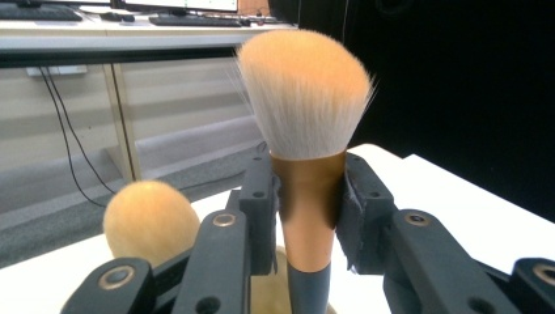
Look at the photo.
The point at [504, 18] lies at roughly 34.0in from the camera.
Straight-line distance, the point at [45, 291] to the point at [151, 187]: 10.0in.
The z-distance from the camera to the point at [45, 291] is 10.9in.
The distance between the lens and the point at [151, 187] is 5.2in.
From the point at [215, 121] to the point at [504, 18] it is 50.5in.
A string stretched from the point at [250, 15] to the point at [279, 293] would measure 78.0in.
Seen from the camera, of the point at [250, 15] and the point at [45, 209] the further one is the point at [250, 15].
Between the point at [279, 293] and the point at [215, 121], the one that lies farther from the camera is the point at [215, 121].
